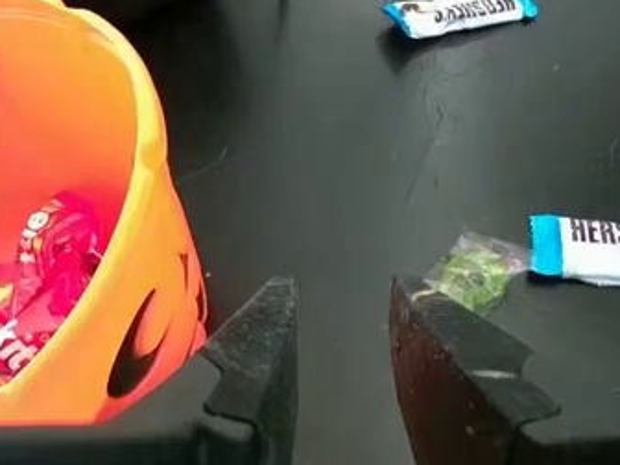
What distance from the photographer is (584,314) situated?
259 mm

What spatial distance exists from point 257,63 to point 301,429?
217 mm

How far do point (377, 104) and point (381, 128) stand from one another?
0.058 feet

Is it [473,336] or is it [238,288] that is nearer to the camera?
[473,336]

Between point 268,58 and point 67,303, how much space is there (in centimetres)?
20.0

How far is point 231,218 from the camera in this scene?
0.300m

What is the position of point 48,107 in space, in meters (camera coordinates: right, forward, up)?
(-0.104, 0.232, 0.050)

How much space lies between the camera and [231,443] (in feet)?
0.169

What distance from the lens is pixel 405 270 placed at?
0.277 meters

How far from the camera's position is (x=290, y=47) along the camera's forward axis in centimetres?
36.6

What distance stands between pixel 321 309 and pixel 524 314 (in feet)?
0.285

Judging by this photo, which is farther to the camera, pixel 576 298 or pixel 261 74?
pixel 261 74

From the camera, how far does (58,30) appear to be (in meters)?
0.199

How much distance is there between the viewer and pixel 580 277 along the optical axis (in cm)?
26.5

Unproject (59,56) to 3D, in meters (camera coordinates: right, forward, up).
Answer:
(-0.090, 0.208, 0.063)

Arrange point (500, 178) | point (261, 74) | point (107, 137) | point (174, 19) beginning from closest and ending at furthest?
point (107, 137), point (500, 178), point (261, 74), point (174, 19)

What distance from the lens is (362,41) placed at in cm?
36.2

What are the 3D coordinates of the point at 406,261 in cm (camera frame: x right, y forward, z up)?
(4.4, 28.0, -1.3)

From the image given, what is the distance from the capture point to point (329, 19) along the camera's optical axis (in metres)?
0.376

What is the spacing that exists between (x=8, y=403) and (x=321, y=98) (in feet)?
0.834

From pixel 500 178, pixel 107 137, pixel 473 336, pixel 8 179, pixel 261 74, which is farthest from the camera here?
pixel 261 74

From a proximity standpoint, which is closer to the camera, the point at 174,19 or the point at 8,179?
the point at 8,179
